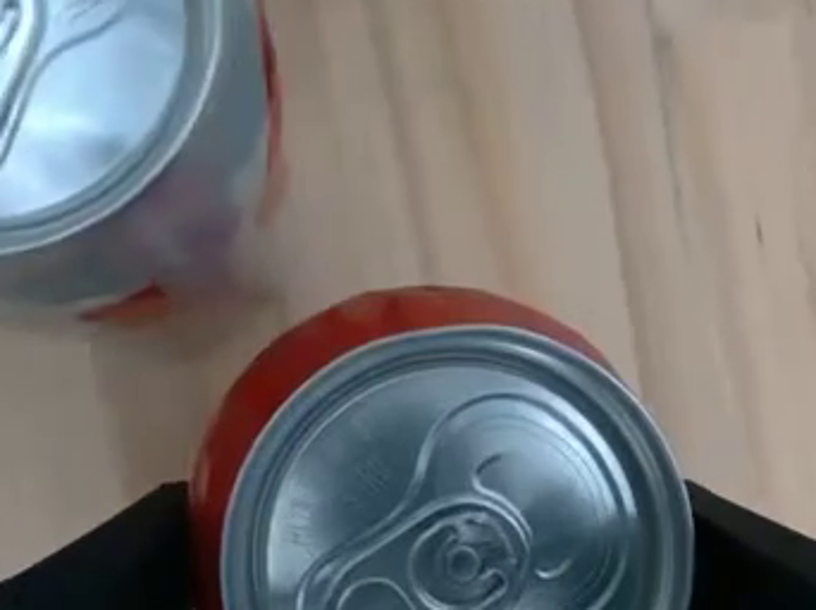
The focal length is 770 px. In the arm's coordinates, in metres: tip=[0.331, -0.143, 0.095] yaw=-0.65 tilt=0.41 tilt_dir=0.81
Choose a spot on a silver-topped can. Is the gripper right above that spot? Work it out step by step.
Silver-topped can: pixel (444, 513)
Going straight down, the gripper lands at: (433, 507)
Error right in the image ~ -0.001 m
Error up in the image ~ 0.002 m
Image right, in the arm's axes = (cos(yaw), sin(yaw)) = (cos(-0.65), sin(-0.65)) = (0.796, -0.605)
Image up, in the arm's axes = (-sin(yaw), cos(yaw)) = (0.605, 0.796)
Move = error right * image right + error up * image up = -0.001 * (0.796, -0.605) + 0.002 * (0.605, 0.796) = (0.000, 0.002) m
New position = tip + move = (0.331, -0.143) + (0.000, 0.002) = (0.331, -0.141) m
Distance to move = sqrt(0.000**2 + 0.002**2) = 0.002 m
Lined up (within 0.02 m)? 0.002 < 0.02, so yes
